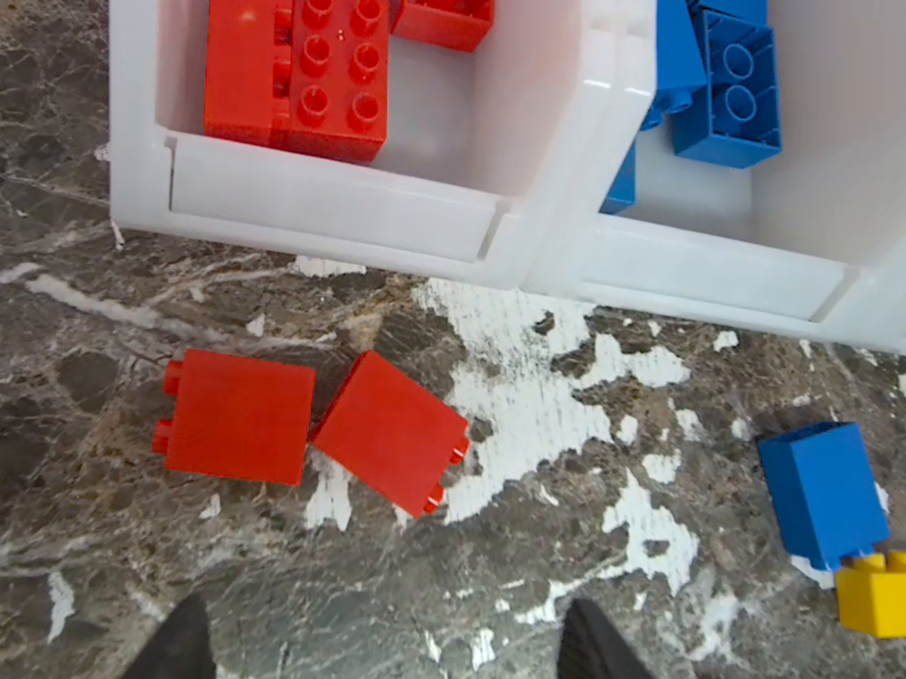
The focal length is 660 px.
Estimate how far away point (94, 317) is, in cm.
20.1
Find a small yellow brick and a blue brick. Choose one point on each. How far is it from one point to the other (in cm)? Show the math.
Small yellow brick: pixel (893, 601), depth ≈ 23.0 cm
Blue brick: pixel (815, 463), depth ≈ 23.3 cm
Offset across the image ≈ 5.1 cm
Depth offset = 23.3 - 23.0 = 0.3 cm
Straight-line distance = sqrt(offset across the image^2 + depth offset^2) = sqrt(5.1^2 + 0.3^2) = 5.1 cm
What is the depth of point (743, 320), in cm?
21.8
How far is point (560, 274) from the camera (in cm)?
20.1
